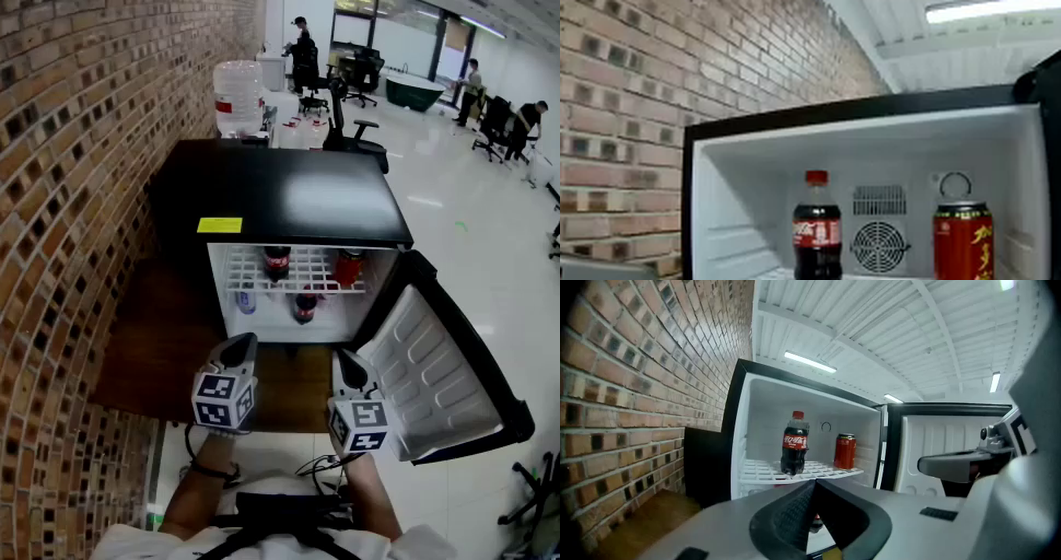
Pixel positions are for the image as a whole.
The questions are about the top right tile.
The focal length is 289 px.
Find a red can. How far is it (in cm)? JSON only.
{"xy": [964, 257], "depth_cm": 27.2}
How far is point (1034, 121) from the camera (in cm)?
21.2
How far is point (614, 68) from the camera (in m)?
0.583
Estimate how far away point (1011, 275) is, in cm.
26.7
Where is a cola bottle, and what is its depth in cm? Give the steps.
Pixel: (816, 238)
Endpoints: (793, 234), (841, 234)
Size in the image = 841 - 793 = 48 px
True size ≈ 5.8 cm
Distance from the camera = focal length * true size / size in the image = 289 * 5.8 / 48 = 34.9 cm
